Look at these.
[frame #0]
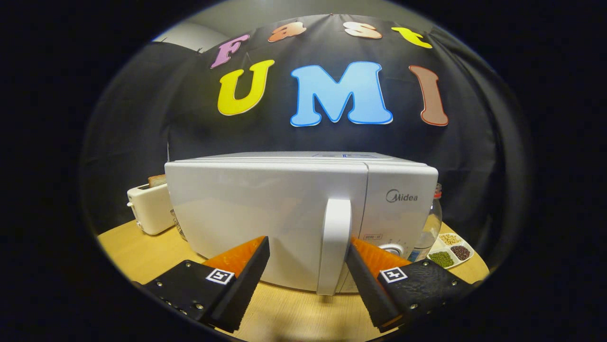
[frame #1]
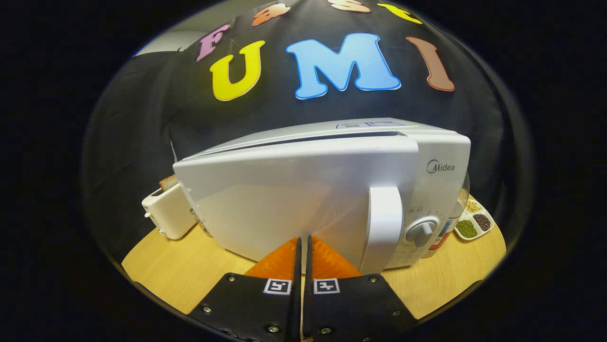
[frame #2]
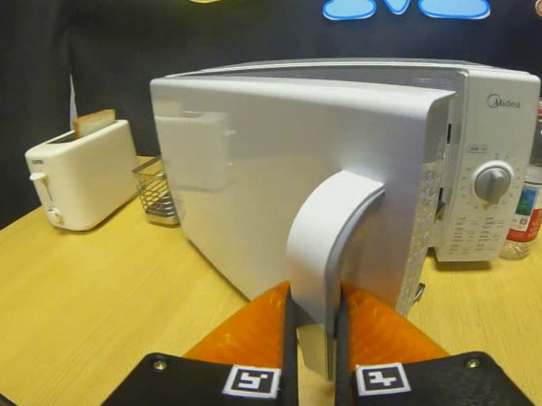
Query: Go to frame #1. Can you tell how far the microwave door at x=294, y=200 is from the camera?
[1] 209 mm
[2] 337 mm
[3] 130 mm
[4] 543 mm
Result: [3] 130 mm
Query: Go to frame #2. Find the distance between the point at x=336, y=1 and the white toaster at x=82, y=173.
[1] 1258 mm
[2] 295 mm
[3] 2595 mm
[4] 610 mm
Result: [4] 610 mm
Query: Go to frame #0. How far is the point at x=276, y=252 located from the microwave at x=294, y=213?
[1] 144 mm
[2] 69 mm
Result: [2] 69 mm
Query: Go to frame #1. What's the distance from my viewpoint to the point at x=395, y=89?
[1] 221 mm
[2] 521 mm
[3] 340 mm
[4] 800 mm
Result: [3] 340 mm
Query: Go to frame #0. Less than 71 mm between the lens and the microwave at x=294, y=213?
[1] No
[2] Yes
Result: [1] No
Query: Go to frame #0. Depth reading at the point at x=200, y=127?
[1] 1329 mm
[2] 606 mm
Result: [2] 606 mm
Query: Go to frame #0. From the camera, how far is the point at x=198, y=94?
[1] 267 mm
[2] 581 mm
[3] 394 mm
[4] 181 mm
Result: [2] 581 mm
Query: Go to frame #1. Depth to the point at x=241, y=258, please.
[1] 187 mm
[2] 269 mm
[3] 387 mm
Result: [2] 269 mm
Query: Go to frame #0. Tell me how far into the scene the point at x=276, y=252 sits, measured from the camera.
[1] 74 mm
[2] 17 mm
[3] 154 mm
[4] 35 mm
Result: [3] 154 mm
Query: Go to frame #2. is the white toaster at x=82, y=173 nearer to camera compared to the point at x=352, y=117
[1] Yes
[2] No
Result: [2] No
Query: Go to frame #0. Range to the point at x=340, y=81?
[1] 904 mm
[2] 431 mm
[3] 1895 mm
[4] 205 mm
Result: [2] 431 mm
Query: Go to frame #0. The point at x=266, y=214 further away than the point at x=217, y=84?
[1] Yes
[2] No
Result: [2] No
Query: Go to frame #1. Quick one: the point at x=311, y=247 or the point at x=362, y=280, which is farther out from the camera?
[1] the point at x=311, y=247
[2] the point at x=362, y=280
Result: [1] the point at x=311, y=247
